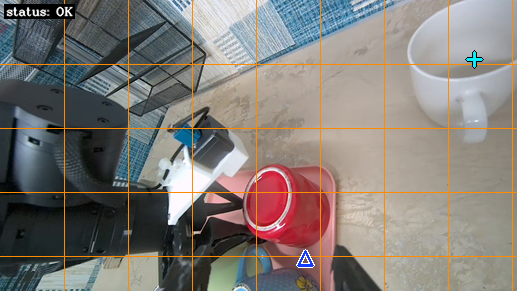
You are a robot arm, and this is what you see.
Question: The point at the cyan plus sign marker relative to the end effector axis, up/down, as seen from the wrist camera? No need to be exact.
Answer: 0.06m up

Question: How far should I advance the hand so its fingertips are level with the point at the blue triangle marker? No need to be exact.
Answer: 0.12m

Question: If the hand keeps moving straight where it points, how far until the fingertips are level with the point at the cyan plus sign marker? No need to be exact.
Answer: 0.17m

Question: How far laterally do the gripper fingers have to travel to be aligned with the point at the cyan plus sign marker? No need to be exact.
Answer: 0.22m right

